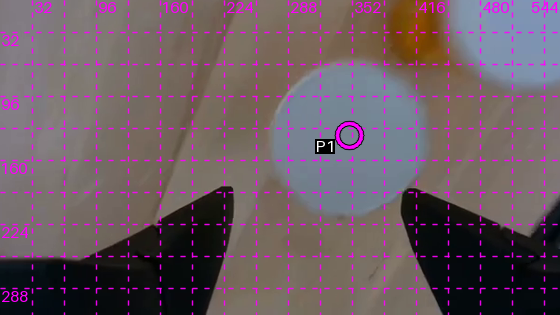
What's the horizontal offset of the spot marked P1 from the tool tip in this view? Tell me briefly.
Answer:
0.7 cm to the right or so.
